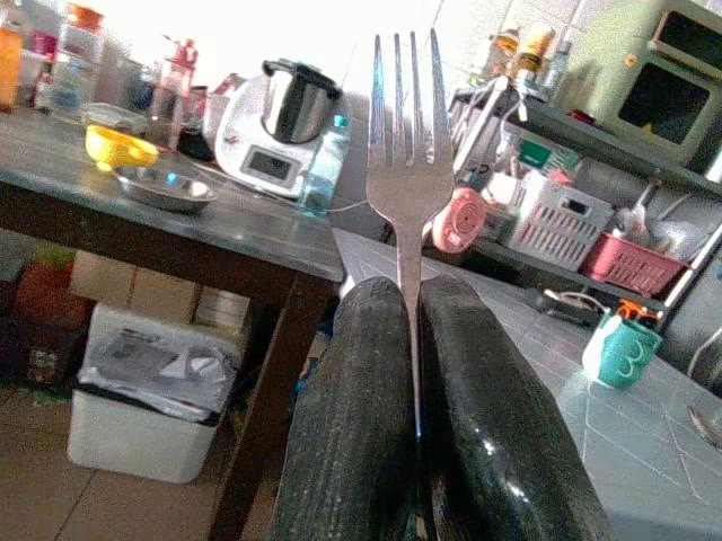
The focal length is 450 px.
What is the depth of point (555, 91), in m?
1.084
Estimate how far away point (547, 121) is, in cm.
106.9
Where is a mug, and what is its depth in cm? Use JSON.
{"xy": [623, 346], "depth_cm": 65.1}
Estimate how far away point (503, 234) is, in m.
1.145
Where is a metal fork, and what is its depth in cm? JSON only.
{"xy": [410, 186], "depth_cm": 11.9}
